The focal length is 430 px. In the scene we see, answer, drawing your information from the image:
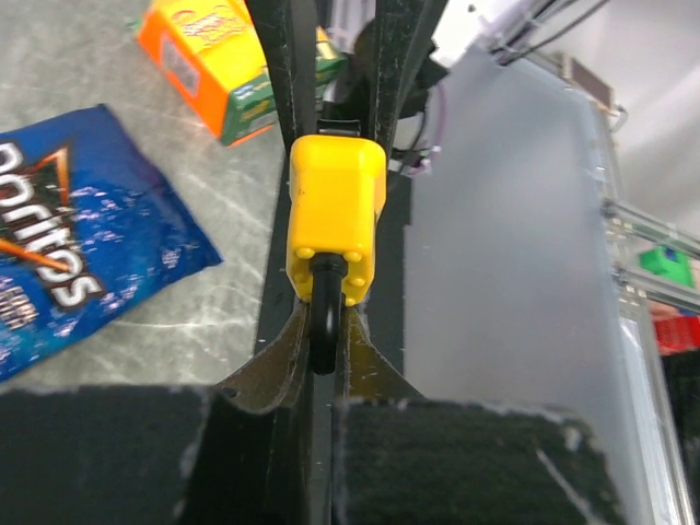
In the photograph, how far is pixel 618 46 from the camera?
81.6 centimetres

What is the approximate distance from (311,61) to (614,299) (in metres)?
0.668

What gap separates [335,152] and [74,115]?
33.7 centimetres

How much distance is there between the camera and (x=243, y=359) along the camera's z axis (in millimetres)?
375

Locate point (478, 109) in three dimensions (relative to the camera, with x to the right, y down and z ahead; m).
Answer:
(0.195, -0.233, 0.639)

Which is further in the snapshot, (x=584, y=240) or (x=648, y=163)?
(x=648, y=163)

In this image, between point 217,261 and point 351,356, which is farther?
point 217,261

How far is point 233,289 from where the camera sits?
0.391 m

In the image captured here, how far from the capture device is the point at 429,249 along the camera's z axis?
0.507 meters

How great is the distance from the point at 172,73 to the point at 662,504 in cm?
77.7

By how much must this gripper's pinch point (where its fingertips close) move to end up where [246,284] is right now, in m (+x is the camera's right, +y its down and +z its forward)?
(-0.089, 0.001, 0.248)

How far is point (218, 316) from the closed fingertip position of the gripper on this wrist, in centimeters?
25.4

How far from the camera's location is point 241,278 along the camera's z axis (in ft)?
1.302

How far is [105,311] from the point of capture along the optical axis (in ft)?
1.034

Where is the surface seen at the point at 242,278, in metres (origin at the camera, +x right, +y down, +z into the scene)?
(-0.099, 0.012, 0.397)

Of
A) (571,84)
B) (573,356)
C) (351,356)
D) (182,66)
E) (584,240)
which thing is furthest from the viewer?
(571,84)

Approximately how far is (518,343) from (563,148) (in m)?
0.383

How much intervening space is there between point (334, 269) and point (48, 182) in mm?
304

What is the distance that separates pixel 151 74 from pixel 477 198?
0.411 meters

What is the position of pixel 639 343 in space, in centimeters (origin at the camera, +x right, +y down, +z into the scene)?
(43.9, 11.9, 63.9)

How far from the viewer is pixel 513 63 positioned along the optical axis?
0.730 m

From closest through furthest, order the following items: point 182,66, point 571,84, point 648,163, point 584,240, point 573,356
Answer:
point 182,66, point 573,356, point 584,240, point 571,84, point 648,163

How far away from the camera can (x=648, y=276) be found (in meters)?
0.665

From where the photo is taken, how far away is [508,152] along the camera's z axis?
64.1 cm

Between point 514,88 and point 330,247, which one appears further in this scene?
point 514,88

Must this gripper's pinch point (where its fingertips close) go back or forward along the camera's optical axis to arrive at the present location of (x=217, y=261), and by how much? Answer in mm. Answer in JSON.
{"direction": "forward", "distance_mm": 206}

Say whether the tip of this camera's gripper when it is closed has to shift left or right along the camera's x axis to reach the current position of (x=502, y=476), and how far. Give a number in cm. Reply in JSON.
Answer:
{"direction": "right", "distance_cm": 1.7}
